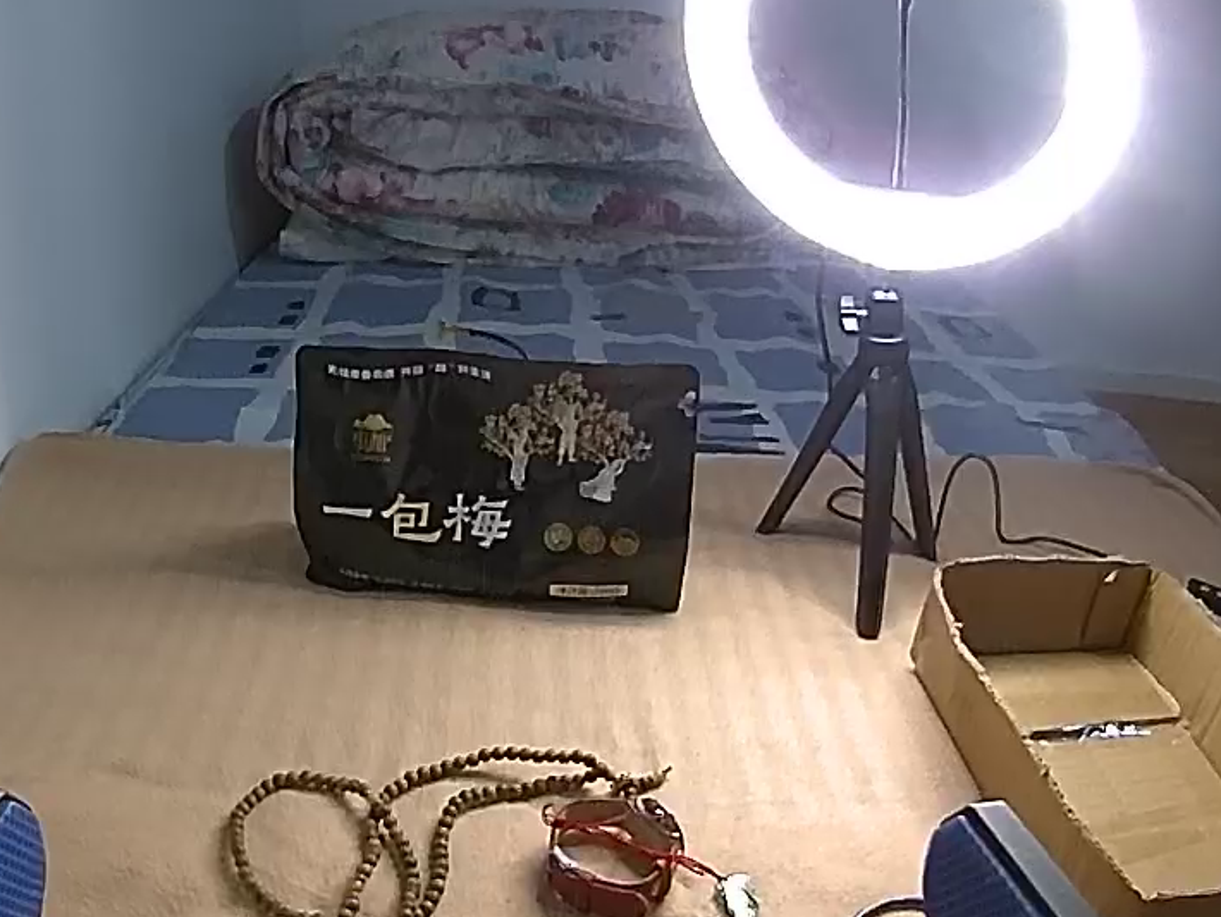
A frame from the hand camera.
From end to end, how long is the black snack bag seen at (497, 486)?
(a) 1961 mm (b) 966 mm (c) 234 mm (d) 476 mm
Answer:
c
I'd like to know the width of the black snack bag seen at (497, 486).
(a) 143 mm (b) 1149 mm (c) 286 mm (d) 573 mm
Answer:
a
The tan blanket seen at (162, 658) — depth?
(a) 572 mm (b) 2717 mm (c) 1247 mm (d) 263 mm
Answer:
a
From the camera, how far is the tripod seen at (883, 406)?
(a) 602 mm (b) 1698 mm (c) 1011 mm
Answer:
a
